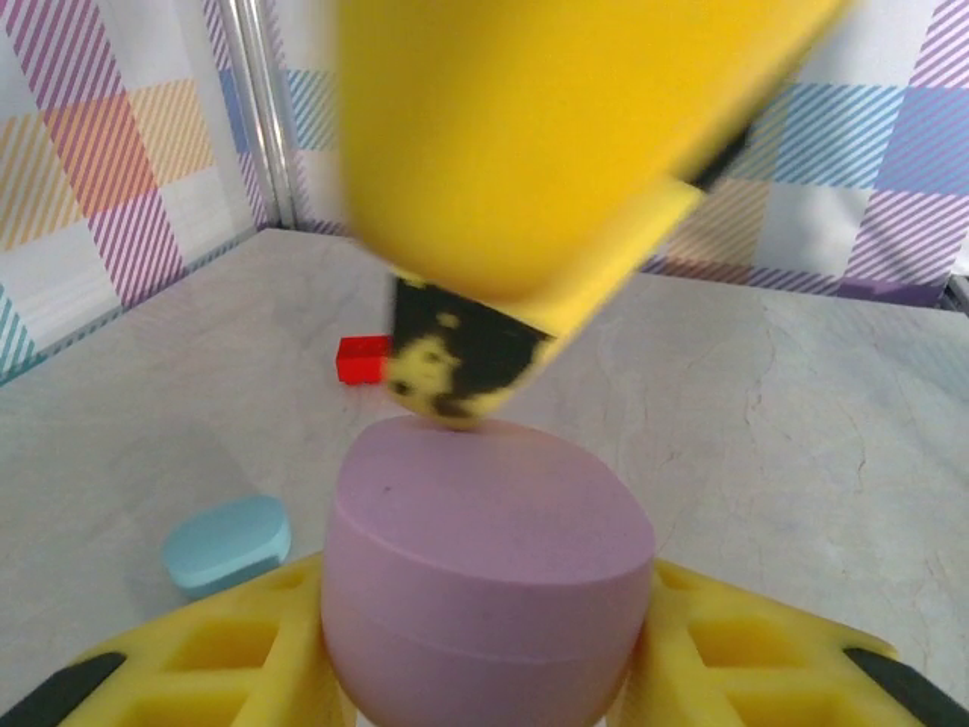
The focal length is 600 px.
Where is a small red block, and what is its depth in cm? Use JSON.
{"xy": [365, 359], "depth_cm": 42.0}
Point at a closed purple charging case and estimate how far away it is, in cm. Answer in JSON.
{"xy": [485, 582], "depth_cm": 5.3}
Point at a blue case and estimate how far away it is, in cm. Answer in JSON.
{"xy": [227, 544], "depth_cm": 28.3}
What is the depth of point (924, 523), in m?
0.32
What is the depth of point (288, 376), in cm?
44.4
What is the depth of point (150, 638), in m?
0.06
